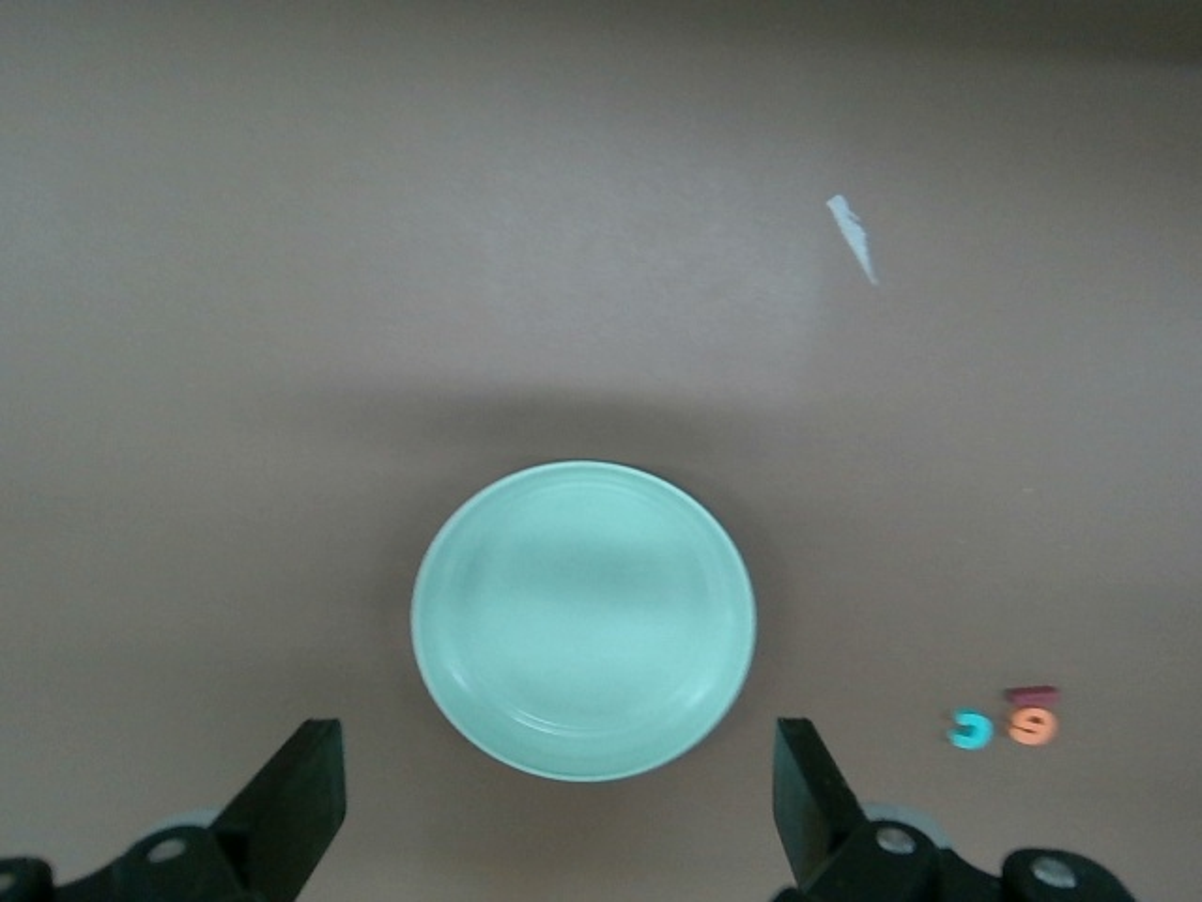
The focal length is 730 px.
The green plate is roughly 19.8 centimetres across.
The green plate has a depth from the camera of 44.3 centimetres.
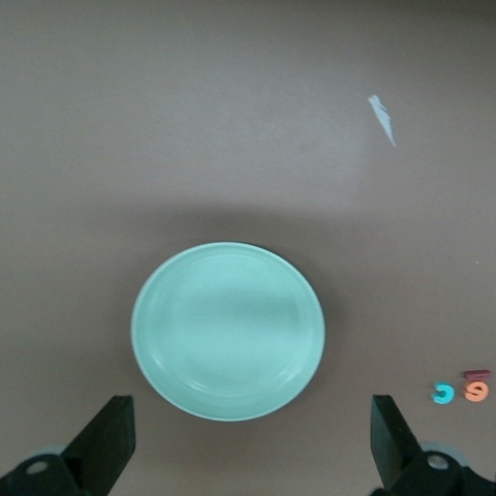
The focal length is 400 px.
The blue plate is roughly 19.8 centimetres across.
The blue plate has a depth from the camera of 43.4 centimetres.
